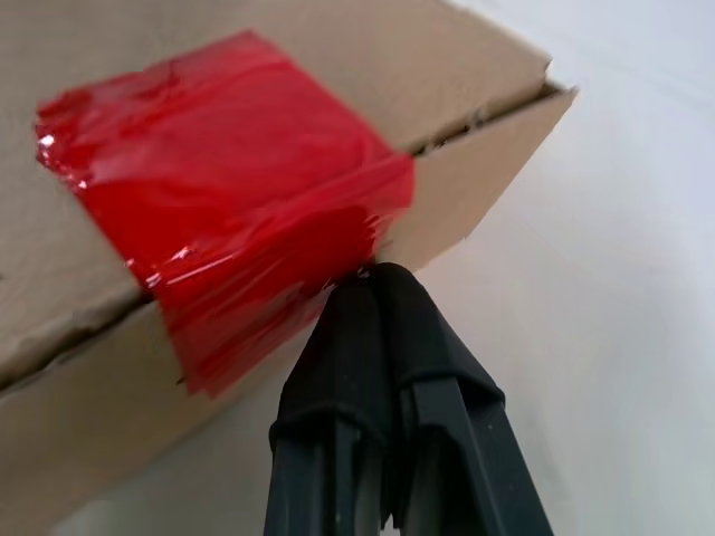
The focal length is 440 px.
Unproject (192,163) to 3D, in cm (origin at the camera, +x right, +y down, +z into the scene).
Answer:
(-2.3, -1.5, 6.4)

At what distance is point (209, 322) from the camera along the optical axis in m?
0.067

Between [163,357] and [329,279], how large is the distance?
0.031 m

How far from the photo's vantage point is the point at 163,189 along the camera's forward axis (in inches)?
2.43

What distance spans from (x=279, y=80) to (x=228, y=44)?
1.6 centimetres

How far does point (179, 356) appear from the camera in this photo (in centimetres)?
6.9

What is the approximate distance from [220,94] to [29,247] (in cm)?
3.8

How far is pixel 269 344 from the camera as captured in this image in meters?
0.089

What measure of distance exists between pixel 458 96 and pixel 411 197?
23mm

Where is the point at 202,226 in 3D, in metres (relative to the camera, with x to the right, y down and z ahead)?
(-0.020, -0.006, 0.060)

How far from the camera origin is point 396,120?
79 millimetres

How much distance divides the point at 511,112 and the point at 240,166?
5.7cm

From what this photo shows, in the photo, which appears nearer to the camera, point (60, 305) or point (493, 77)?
point (60, 305)

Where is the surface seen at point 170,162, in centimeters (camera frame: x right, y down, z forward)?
(-2.6, -1.5, 6.4)

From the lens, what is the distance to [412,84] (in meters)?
0.085

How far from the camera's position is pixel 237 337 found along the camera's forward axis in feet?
0.250

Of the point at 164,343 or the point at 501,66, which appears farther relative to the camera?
the point at 501,66

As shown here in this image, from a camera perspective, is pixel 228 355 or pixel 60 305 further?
pixel 228 355

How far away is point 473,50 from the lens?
9.3 centimetres

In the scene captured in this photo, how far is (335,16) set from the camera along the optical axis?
3.88 inches

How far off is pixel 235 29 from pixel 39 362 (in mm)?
71
